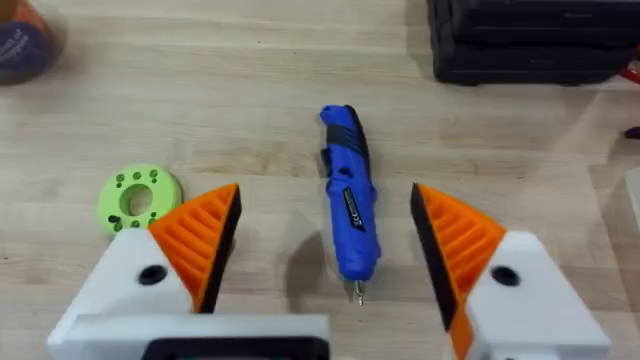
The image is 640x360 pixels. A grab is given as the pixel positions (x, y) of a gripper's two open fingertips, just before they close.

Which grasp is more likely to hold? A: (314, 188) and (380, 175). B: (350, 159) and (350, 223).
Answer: A

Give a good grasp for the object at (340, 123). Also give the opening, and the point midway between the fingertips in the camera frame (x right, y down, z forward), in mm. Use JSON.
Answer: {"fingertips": [[317, 194], [383, 186]], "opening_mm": 77, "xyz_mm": [30, 18, 422]}

